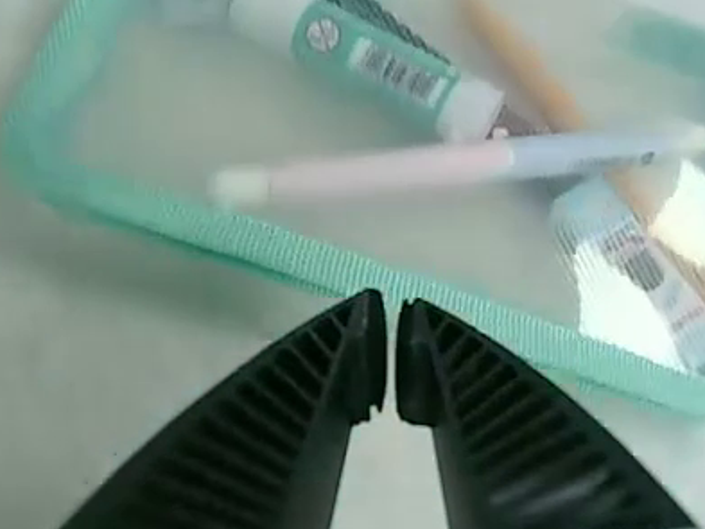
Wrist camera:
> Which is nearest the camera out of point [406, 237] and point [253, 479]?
point [253, 479]
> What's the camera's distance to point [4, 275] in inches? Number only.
9.5
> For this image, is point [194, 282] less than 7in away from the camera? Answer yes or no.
no
